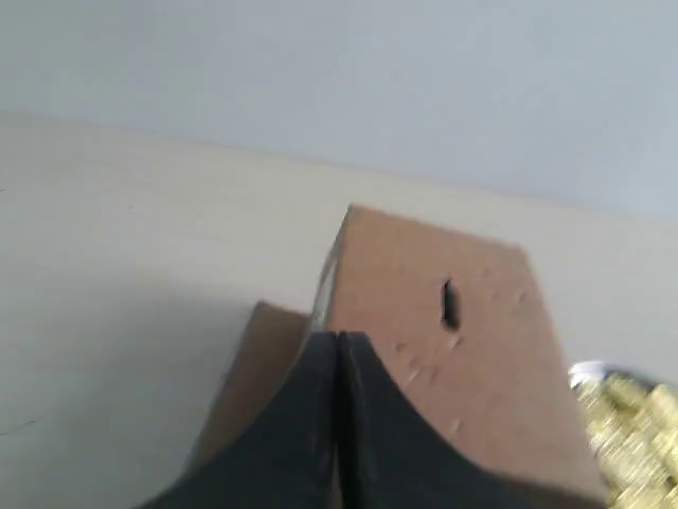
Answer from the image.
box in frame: Y
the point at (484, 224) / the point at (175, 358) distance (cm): 42.1
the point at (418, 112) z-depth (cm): 65.1
